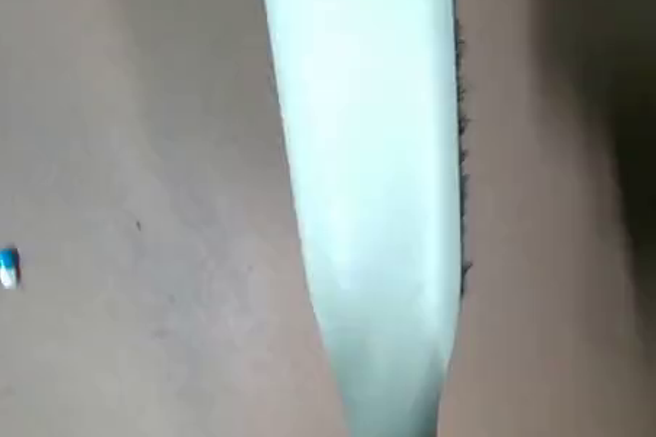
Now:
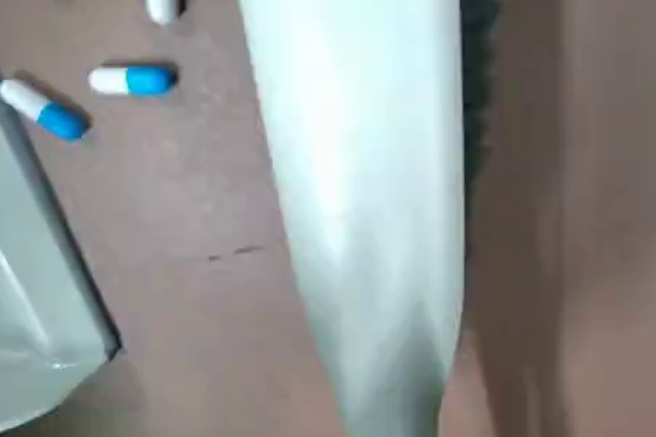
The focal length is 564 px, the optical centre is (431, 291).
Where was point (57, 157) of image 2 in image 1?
out of view
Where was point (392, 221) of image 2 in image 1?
moved
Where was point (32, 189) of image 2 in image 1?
out of view
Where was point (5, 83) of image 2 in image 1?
out of view
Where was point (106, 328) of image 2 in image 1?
out of view
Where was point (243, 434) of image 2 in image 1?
out of view
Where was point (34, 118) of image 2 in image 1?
out of view
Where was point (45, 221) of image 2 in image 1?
out of view
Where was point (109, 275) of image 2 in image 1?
out of view
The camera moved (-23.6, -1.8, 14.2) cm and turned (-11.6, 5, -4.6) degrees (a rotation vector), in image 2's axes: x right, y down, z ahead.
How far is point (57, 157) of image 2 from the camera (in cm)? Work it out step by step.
Match in image 1: out of view, so can't triangulate
Depth ≈ 16.4 cm
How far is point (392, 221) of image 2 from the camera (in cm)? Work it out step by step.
Match in image 1: it moved, so can't triangulate
Depth ≈ 9.8 cm
